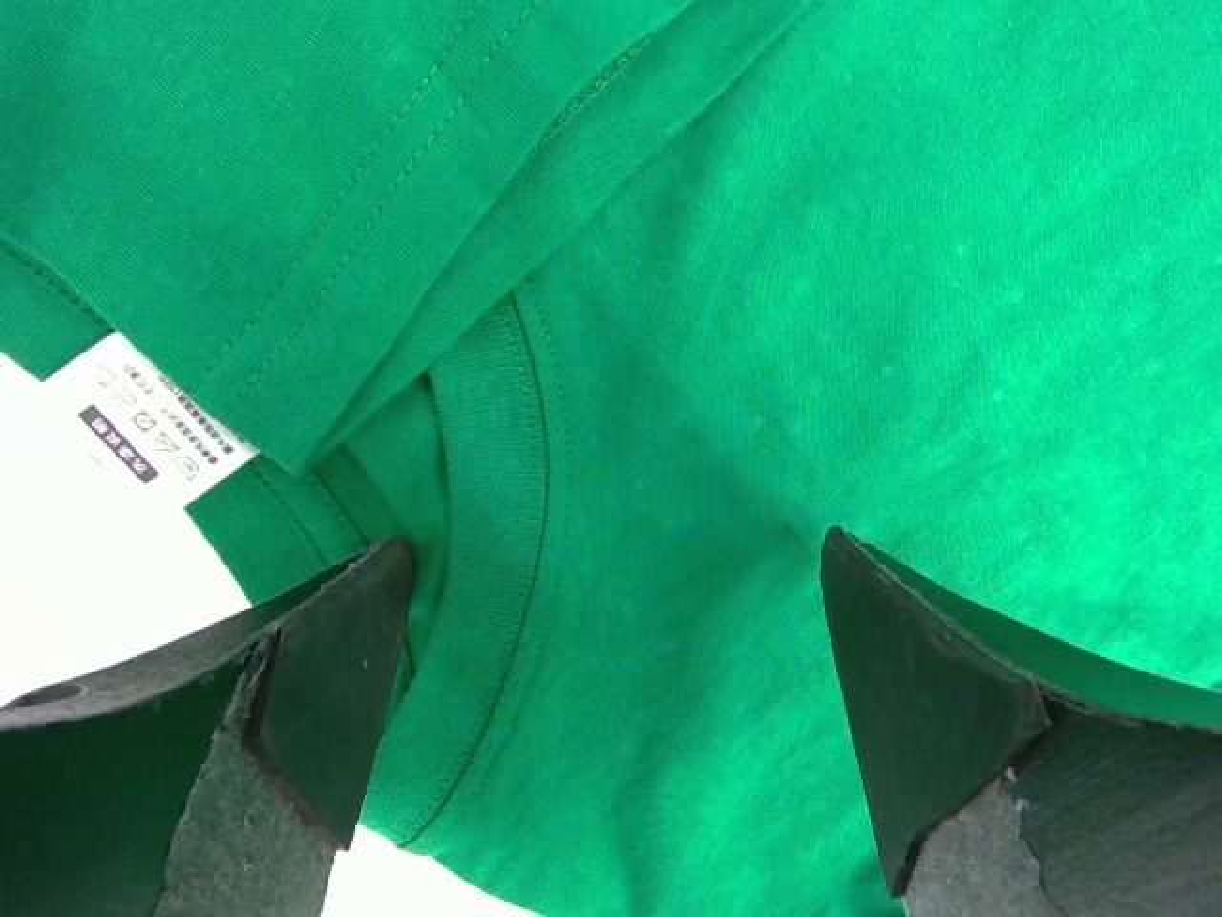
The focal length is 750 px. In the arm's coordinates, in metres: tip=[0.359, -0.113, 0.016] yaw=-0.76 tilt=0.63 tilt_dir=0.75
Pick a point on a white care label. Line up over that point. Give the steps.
White care label: at (134, 421)
Spot straight below the gripper: (612, 550)
Error right in the picture ≈ -0.091 m
Error up in the picture ≈ 0.028 m
Picture right, in the arm's axes = (cos(yaw), sin(yaw)) = (cos(-0.76), sin(-0.76)) = (0.725, -0.689)
Picture up, in the arm's axes = (-sin(yaw), cos(yaw)) = (0.689, 0.725)
Move = error right × picture right + error up × picture up = -0.091 × (0.725, -0.689) + 0.028 × (0.689, 0.725) = (-0.047, 0.083) m
Target = tip + move = (0.359, -0.113) + (-0.047, 0.083) = (0.312, -0.030) m
Distance to move = √((-0.047)² + 0.083²) = 0.095 m
Lined up to begin with (within 0.02 m)? 0.095 ≥ 0.02, so no
